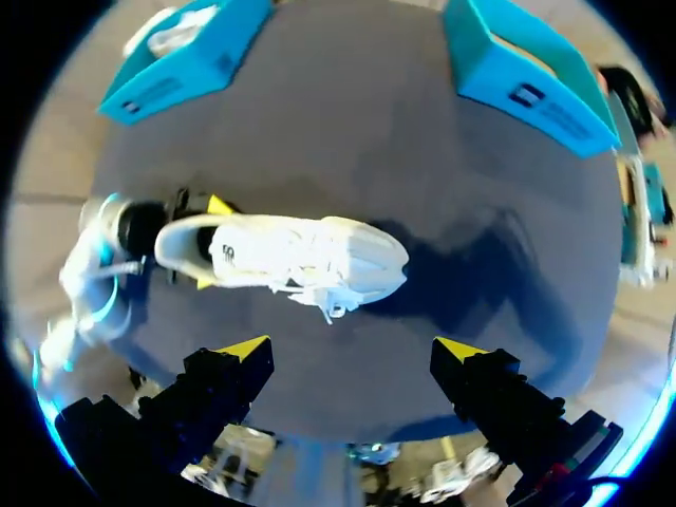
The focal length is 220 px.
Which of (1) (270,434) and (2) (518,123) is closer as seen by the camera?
(2) (518,123)

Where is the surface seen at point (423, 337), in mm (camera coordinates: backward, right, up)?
(-299, 102, -113)

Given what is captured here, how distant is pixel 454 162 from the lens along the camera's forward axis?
276 millimetres

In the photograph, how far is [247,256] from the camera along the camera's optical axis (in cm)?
20.7

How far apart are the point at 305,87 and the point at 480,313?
448 mm

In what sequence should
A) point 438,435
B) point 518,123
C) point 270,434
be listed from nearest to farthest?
point 518,123 → point 438,435 → point 270,434

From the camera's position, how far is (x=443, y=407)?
0.311m

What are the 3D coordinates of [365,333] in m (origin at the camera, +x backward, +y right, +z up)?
(-0.299, 0.018, -0.103)

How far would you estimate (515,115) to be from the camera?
255mm

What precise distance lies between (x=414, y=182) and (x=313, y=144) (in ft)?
0.493

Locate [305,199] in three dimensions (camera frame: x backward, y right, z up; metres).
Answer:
(-0.285, -0.063, 0.081)

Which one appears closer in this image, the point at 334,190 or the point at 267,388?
the point at 334,190

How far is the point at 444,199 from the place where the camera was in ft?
0.923

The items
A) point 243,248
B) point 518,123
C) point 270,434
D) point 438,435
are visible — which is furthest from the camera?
point 270,434

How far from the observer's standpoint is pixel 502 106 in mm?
247

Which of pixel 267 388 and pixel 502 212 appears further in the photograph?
pixel 267 388

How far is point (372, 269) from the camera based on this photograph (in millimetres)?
224

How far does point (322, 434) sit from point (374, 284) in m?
0.326

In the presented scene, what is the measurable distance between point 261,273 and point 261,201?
125 millimetres

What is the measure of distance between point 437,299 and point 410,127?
25.1 centimetres

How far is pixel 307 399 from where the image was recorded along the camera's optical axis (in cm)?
31.1

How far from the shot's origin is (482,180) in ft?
0.909

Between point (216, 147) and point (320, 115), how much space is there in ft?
0.586
